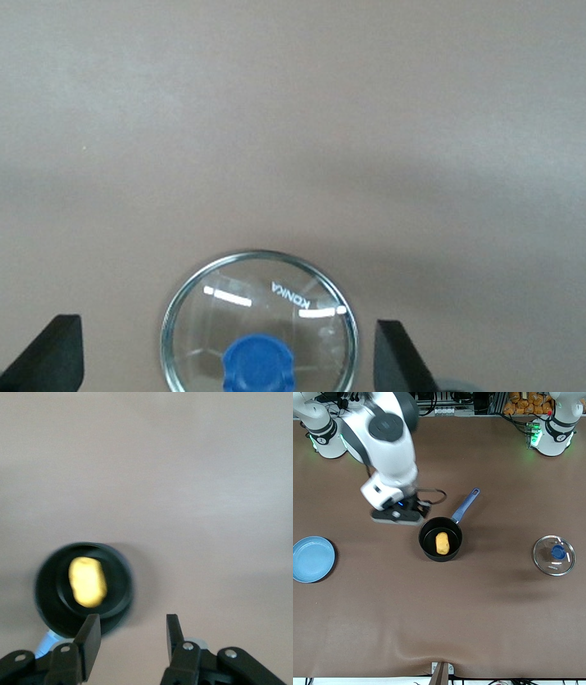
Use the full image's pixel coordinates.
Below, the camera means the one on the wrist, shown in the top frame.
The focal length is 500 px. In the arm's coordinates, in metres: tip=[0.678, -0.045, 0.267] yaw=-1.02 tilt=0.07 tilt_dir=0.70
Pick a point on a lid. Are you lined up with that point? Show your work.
Lid: at (308, 360)
Spot straight below the gripper: (253, 225)
Error right in the image ~ 0.046 m
Error up in the image ~ -0.121 m
Image right, in the arm's axes = (cos(yaw), sin(yaw)) = (cos(-1.02), sin(-1.02)) = (0.523, -0.852)
Image up, in the arm's axes = (-sin(yaw), cos(yaw)) = (0.852, 0.523)
Move = error right * image right + error up * image up = 0.046 * (0.523, -0.852) + (-0.121) * (0.852, 0.523) = (-0.079, -0.102) m
Goal = tip + move = (0.678, -0.045) + (-0.079, -0.102) = (0.599, -0.147) m
Distance to move = sqrt((-0.079)**2 + (-0.102)**2) = 0.129 m
Lined up (within 0.02 m)? 0.129 >= 0.02, so no
